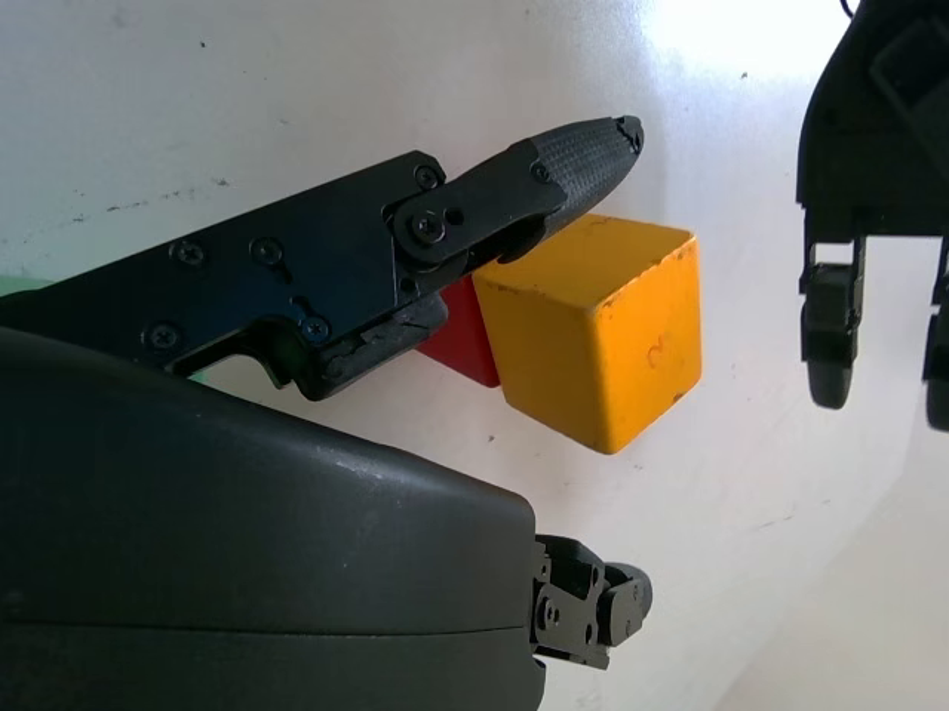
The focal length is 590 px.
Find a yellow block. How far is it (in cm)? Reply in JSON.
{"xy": [590, 319], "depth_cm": 14.0}
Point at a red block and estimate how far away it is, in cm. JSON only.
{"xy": [460, 347], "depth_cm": 18.8}
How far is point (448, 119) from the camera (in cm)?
20.7
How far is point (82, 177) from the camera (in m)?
0.14
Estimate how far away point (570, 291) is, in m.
0.15
